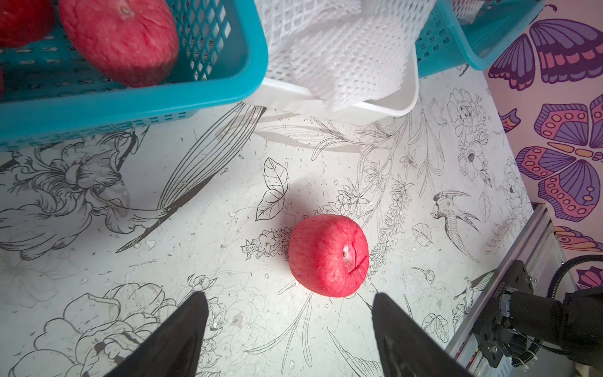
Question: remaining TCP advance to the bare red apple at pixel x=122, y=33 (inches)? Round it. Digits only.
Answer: 4

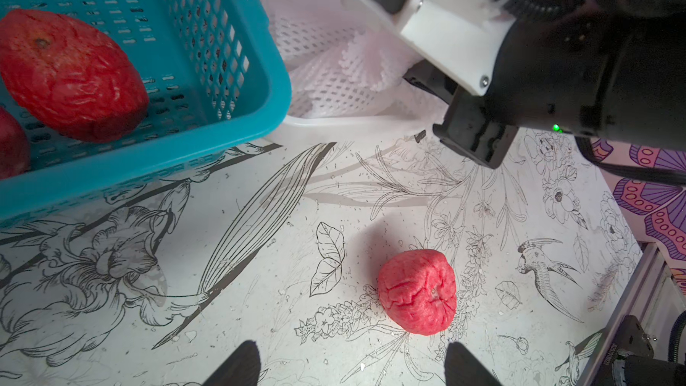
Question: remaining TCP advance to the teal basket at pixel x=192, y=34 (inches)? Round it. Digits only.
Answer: 7

